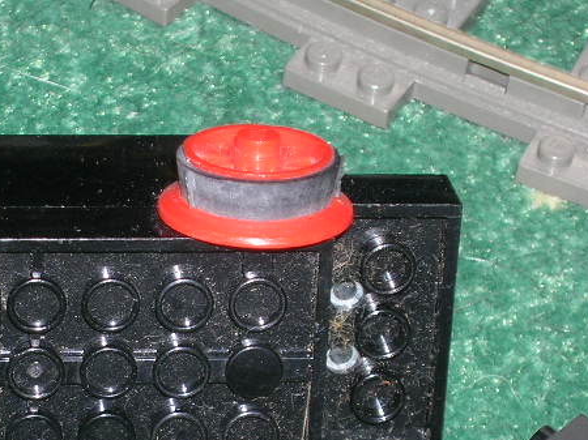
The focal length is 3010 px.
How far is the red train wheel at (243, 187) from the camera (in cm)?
32.6
